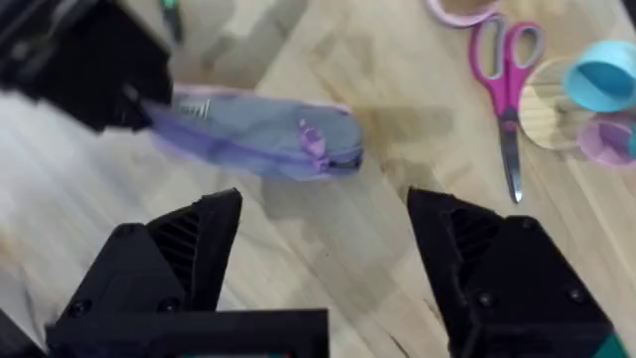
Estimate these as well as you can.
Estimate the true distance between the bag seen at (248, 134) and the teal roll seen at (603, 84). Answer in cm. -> Around 31.5 cm.
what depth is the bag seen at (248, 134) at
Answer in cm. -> 29.9 cm.
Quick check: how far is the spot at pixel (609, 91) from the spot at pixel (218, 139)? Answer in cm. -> My estimate is 34.6 cm.
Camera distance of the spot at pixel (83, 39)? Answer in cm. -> I'd say 22.9 cm.
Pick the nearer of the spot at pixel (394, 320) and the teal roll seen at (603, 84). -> the teal roll seen at (603, 84)
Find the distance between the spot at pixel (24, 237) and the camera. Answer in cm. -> It's 40.4 cm away.
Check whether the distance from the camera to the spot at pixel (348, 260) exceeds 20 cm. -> yes
